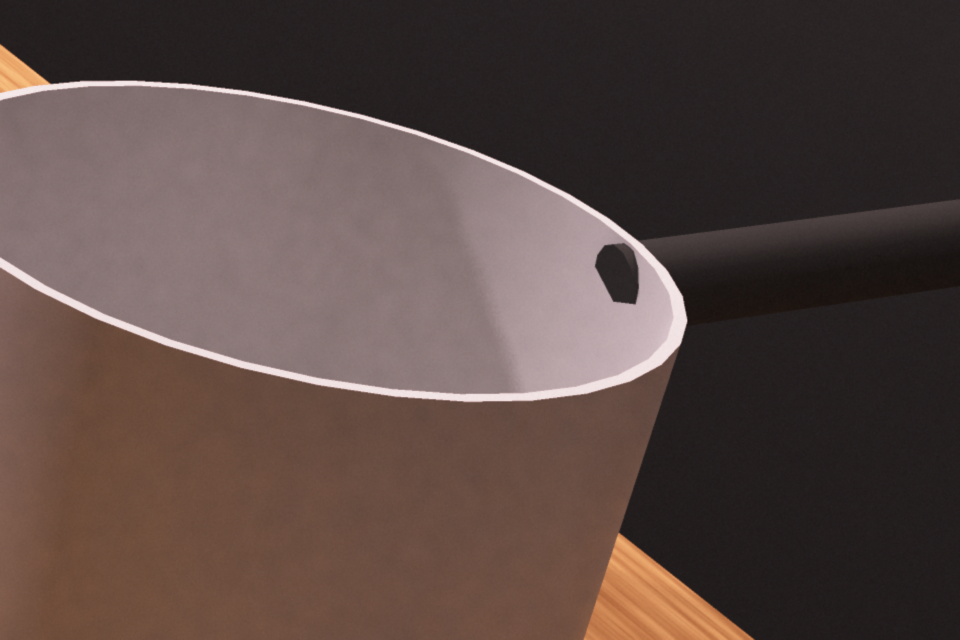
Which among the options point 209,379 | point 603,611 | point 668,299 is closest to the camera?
point 209,379

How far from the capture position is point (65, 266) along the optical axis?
1.985ft

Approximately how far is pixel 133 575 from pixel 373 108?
2.625 feet

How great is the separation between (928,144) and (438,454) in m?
0.547

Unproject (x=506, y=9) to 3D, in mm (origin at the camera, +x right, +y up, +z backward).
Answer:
(13, 148, -1177)

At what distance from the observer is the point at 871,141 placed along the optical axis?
3.287 feet

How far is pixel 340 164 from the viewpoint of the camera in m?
0.619

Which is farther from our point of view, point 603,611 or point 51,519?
point 603,611

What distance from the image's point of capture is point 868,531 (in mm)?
1014

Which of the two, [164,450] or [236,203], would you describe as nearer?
[164,450]

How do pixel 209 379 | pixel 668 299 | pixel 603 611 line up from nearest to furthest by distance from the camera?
1. pixel 209 379
2. pixel 668 299
3. pixel 603 611

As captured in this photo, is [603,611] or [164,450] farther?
[603,611]

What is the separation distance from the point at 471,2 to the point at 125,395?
752 mm

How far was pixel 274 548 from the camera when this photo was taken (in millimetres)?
475

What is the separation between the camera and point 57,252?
60.1cm

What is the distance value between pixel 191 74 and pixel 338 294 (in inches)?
31.01

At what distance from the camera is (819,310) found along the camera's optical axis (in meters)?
1.029

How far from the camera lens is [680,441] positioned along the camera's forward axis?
109.9 centimetres

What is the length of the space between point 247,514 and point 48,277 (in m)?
0.152

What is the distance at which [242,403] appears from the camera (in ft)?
1.517

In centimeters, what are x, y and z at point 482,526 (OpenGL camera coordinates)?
(0.0, -4.1, -48.7)

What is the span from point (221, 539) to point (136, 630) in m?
0.028

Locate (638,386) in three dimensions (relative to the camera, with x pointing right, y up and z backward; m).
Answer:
(0.032, -0.014, -0.505)
